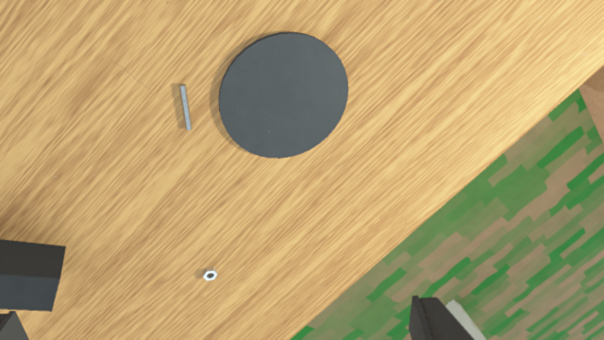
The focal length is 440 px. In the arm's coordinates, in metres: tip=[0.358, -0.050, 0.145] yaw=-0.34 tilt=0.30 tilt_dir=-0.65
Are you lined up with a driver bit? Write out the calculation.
Driver bit: pixel (185, 106)
Where the gripper would land: (171, 81)
Error right in the picture ≈ 0.005 m
Error up in the picture ≈ -0.015 m
Picture right, in the arm's axes = (cos(yaw), sin(yaw)) = (cos(-0.34), sin(-0.34)) = (0.943, -0.333)
Picture up, in the arm's axes = (-sin(yaw), cos(yaw)) = (0.333, 0.943)
Move = error right · picture right + error up · picture up = 0.005 · (0.943, -0.333) + (-0.015) · (0.333, 0.943) = (0.000, -0.016) m
Goal = tip + move = (0.358, -0.050) + (0.000, -0.016) = (0.358, -0.066) m
Distance to move = √(0.000² + (-0.016)²) = 0.016 m
Lined up (within 0.02 m)? 0.016 < 0.02, so yes
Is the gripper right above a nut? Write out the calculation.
Nut: pixel (208, 275)
Where the gripper would land: (171, 81)
Error right in the picture ≈ -0.003 m
Error up in the picture ≈ -0.166 m
Picture right, in the arm's axes = (cos(yaw), sin(yaw)) = (cos(-0.34), sin(-0.34)) = (0.943, -0.333)
Picture up, in the arm's axes = (-sin(yaw), cos(yaw)) = (0.333, 0.943)
Move = error right · picture right + error up · picture up = -0.003 · (0.943, -0.333) + (-0.166) · (0.333, 0.943) = (-0.058, -0.156) m
Goal = tip + move = (0.358, -0.050) + (-0.058, -0.156) = (0.300, -0.206) m
Distance to move = √((-0.058)² + (-0.156)²) = 0.166 m
Lined up (within 0.02 m)? 0.166 ≥ 0.02, so no
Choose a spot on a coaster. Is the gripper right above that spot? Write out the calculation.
Coaster: pixel (283, 94)
Where the gripper would land: (171, 81)
Error right in the picture ≈ 0.069 m
Error up in the picture ≈ -0.018 m
Picture right, in the arm's axes = (cos(yaw), sin(yaw)) = (cos(-0.34), sin(-0.34)) = (0.943, -0.333)
Picture up, in the arm's axes = (-sin(yaw), cos(yaw)) = (0.333, 0.943)
Move = error right · picture right + error up · picture up = 0.069 · (0.943, -0.333) + (-0.018) · (0.333, 0.943) = (0.059, -0.040) m
Goal = tip + move = (0.358, -0.050) + (0.059, -0.040) = (0.417, -0.090) m
Distance to move = √(0.059² + (-0.040)²) = 0.071 m
Lined up (within 0.02 m)? 0.071 ≥ 0.02, so no
